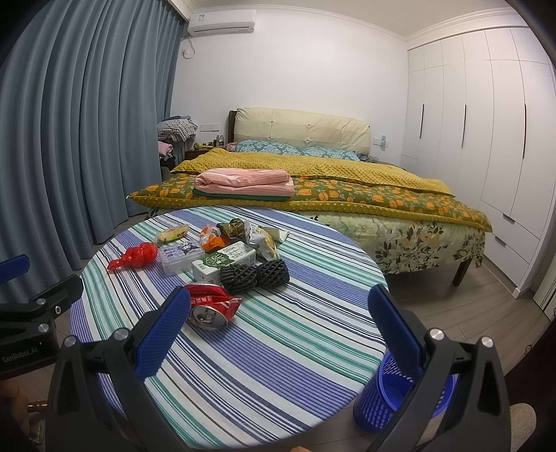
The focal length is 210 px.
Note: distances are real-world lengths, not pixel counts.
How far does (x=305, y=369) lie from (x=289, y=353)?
0.032 meters

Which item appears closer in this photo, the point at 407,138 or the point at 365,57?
the point at 365,57

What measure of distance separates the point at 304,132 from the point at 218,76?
131.9cm

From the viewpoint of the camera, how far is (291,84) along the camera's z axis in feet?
7.112

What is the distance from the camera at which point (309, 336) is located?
27.9cm

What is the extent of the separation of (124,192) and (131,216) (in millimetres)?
239

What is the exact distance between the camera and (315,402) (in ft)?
0.610

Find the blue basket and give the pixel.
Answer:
(382, 410)

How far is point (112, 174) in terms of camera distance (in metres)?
1.294

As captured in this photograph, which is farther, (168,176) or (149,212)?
(168,176)

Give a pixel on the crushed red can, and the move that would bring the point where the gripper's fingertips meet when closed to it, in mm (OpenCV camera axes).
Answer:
[212, 304], offset (-85, 60, 128)

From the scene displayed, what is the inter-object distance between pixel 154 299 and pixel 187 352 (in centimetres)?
12.5

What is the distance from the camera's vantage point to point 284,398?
0.190 meters

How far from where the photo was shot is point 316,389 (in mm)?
201

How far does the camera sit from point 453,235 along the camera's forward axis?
31.16 inches

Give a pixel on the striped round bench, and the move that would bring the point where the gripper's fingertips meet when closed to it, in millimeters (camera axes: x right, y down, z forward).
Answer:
(278, 376), offset (1, 142, 90)

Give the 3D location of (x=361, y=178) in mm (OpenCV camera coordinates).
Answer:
(489, -301, 1142)

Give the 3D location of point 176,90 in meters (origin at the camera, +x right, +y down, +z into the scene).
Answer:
(-1.314, -1.821, 2.110)

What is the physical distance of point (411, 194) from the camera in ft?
3.291

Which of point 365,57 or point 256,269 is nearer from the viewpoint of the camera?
point 256,269
